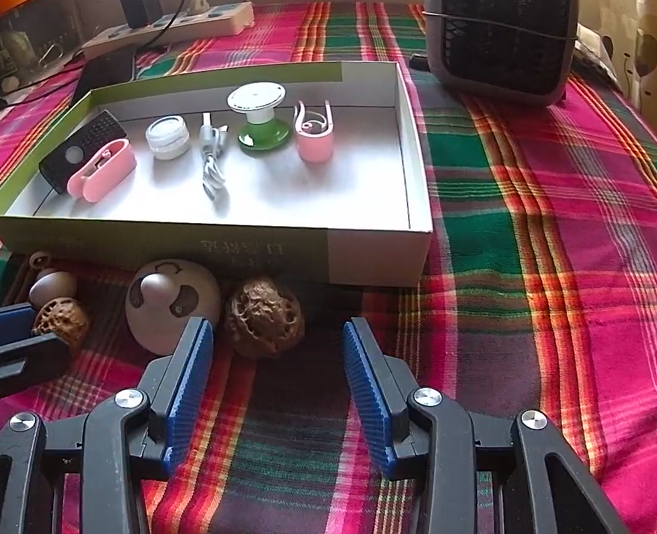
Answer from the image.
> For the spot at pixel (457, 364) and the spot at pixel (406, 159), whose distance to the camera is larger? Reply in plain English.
Between the spot at pixel (457, 364) and the spot at pixel (406, 159), the more distant from the lens is the spot at pixel (406, 159).
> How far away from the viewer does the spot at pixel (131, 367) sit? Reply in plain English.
The range from the camera to the spot at pixel (131, 367) is 5.3 in.
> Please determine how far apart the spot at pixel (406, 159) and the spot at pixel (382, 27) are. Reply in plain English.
The real-world distance between the spot at pixel (406, 159) and the spot at pixel (382, 27) is approximately 10.7 in.
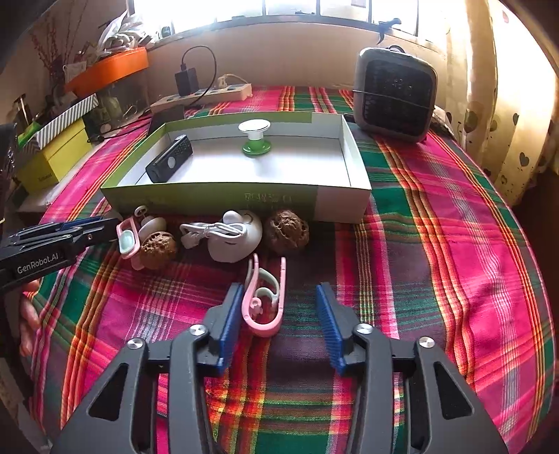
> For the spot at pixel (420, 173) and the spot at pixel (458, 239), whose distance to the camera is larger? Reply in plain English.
Between the spot at pixel (420, 173) and the spot at pixel (458, 239), the more distant from the lens is the spot at pixel (420, 173).
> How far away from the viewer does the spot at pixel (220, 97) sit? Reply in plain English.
The range from the camera to the spot at pixel (220, 97) is 15.1 in.
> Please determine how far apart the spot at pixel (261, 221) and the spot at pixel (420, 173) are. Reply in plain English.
The real-world distance between the spot at pixel (261, 221) and the spot at pixel (420, 173) is approximately 7.9 in.
